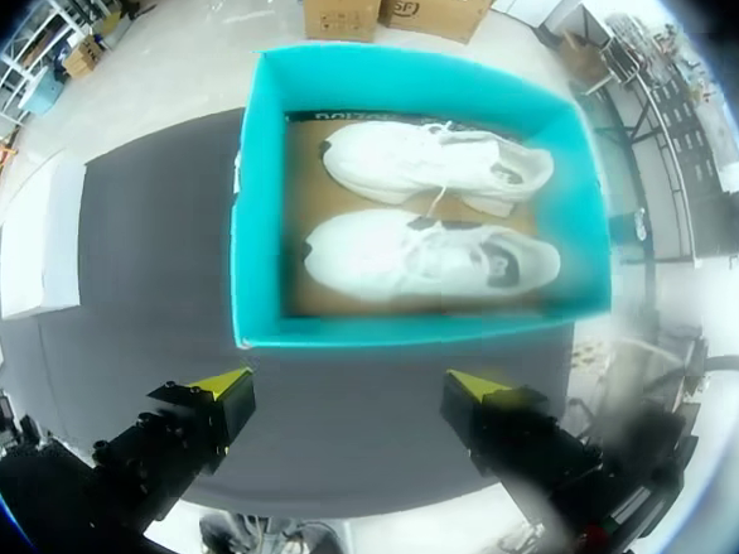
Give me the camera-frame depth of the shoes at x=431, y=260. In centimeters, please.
about 25.7 centimeters
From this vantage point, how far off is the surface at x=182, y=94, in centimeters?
about 31.2 centimeters
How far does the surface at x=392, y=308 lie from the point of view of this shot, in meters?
about 0.330 meters
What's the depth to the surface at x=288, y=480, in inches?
about 12.7 inches
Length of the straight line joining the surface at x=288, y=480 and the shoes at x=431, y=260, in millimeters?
about 397 millimeters
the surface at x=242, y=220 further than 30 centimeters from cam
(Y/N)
N
